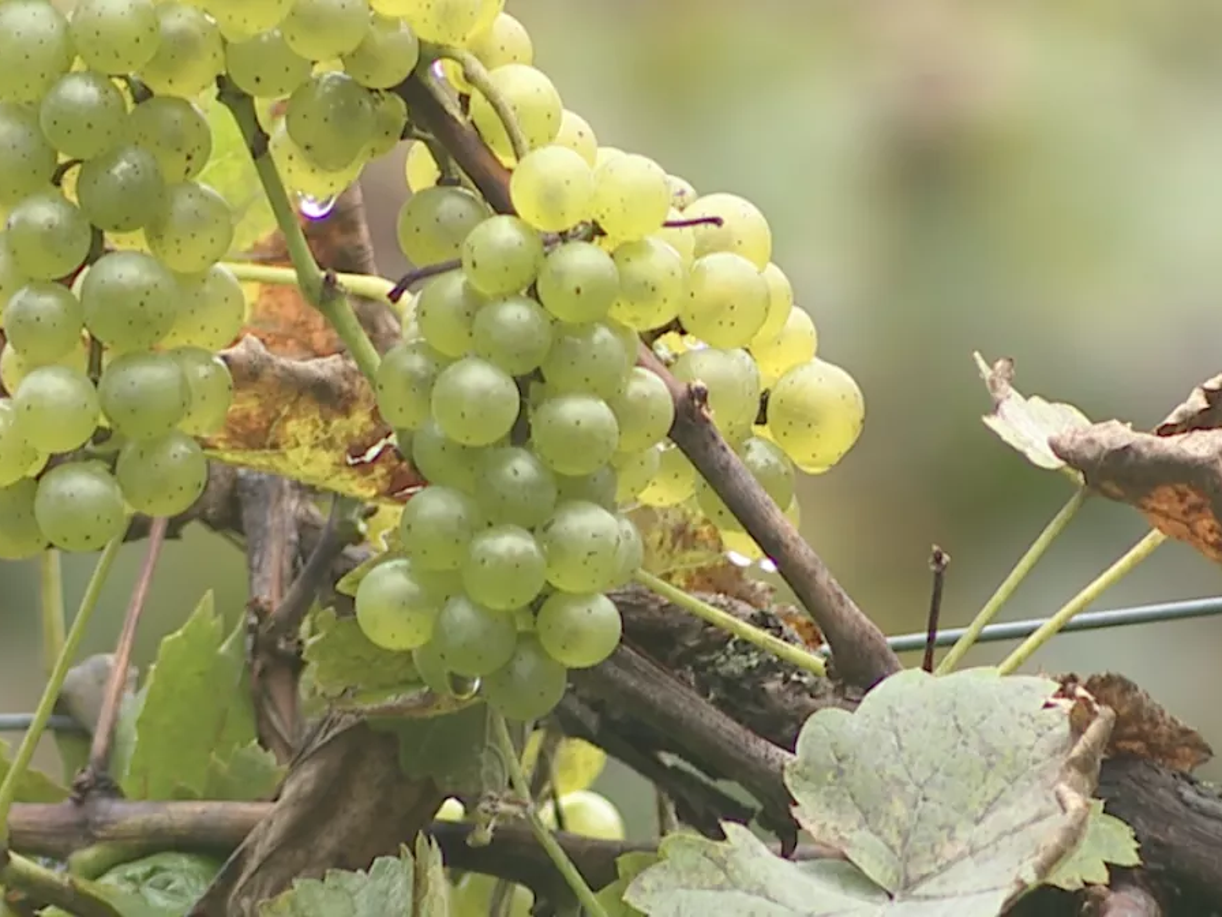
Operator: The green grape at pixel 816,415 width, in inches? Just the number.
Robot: 0.6
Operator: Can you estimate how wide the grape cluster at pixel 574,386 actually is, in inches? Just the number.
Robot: 2.2
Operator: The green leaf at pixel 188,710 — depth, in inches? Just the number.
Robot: 16.3
